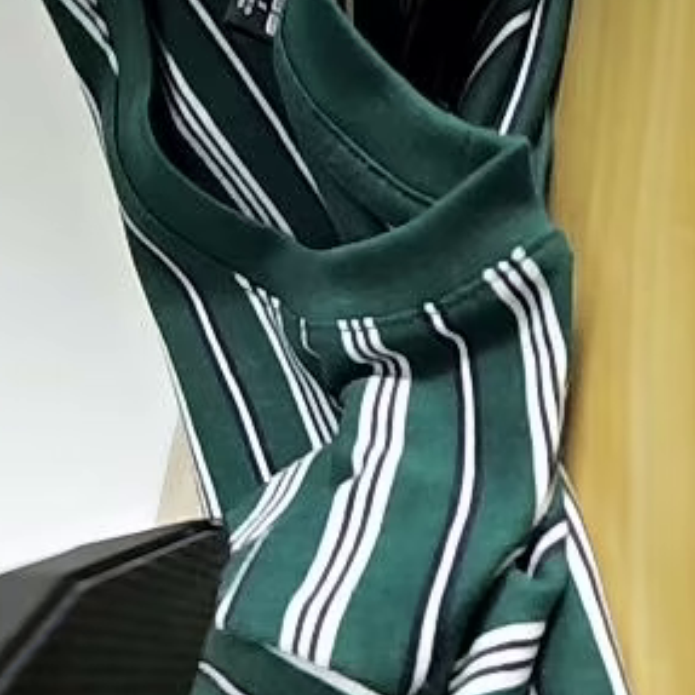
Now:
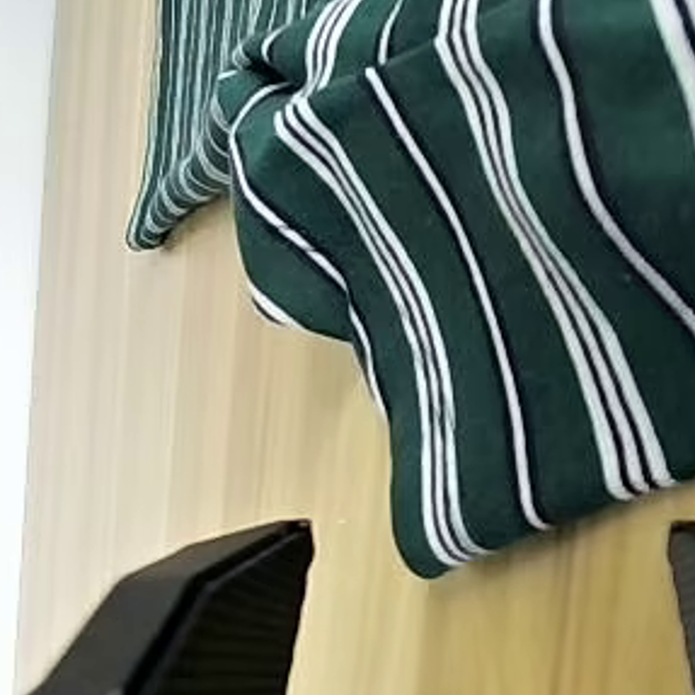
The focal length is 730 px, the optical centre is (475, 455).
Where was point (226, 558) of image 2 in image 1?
on the gripper
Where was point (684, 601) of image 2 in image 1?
on the gripper
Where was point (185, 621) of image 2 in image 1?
on the gripper
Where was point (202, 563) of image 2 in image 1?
on the gripper
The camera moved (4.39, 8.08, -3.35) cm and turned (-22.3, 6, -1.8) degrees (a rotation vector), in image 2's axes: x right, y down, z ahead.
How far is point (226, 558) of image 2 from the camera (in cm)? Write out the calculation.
Match in image 1: it moves with the camera, so can't triangulate
Estimated depth ≈ 7.7 cm
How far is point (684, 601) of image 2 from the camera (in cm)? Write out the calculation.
Match in image 1: it moves with the camera, so can't triangulate
Estimated depth ≈ 9.6 cm
